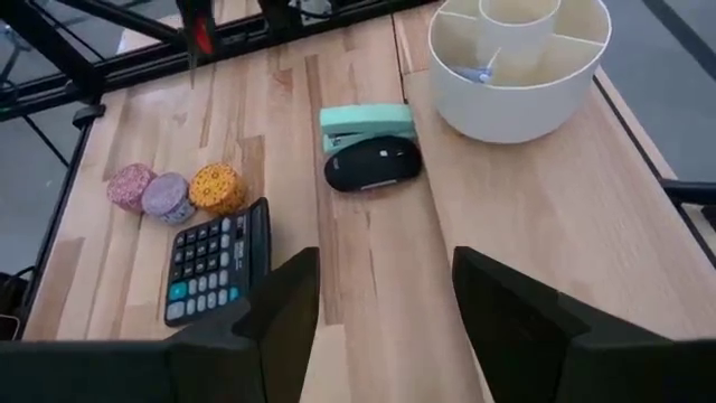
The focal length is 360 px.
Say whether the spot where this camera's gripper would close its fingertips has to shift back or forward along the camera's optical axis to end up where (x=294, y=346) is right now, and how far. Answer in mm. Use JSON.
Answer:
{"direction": "back", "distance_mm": 32}

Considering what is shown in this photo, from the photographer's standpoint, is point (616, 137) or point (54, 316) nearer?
point (616, 137)

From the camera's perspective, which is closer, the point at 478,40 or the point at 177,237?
the point at 478,40

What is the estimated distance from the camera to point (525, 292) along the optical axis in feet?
0.243

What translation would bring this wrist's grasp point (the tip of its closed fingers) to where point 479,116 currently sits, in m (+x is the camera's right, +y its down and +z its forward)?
(0.104, -0.097, 0.226)

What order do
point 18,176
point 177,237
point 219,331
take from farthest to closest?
point 18,176 > point 177,237 > point 219,331

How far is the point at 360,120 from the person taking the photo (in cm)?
42.7

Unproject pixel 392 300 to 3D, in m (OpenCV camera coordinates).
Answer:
(0.037, 0.099, 0.367)

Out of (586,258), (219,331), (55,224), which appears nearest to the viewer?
(219,331)

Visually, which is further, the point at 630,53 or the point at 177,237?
the point at 630,53

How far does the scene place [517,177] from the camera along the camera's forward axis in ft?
1.170

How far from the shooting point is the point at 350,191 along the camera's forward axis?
16.88 inches

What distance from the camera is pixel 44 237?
20.15 inches

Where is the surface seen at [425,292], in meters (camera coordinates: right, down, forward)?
(0.071, 0.090, 0.364)

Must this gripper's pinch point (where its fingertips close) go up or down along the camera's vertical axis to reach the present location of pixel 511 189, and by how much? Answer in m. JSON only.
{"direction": "up", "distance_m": 0.031}

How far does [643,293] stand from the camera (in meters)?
0.282

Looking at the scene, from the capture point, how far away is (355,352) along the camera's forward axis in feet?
1.150

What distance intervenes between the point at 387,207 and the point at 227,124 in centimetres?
28.9

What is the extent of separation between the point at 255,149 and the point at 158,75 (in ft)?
0.960

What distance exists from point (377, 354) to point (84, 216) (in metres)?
0.462

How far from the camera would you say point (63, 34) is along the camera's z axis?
58.3 cm

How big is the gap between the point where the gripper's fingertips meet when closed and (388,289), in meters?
0.274

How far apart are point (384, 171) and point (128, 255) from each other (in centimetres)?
34.7

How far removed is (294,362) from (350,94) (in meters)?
0.485

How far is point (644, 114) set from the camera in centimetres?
135.3

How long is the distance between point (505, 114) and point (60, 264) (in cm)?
57.7

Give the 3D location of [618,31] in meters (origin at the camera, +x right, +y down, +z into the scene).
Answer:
(1.156, -0.748, 1.580)
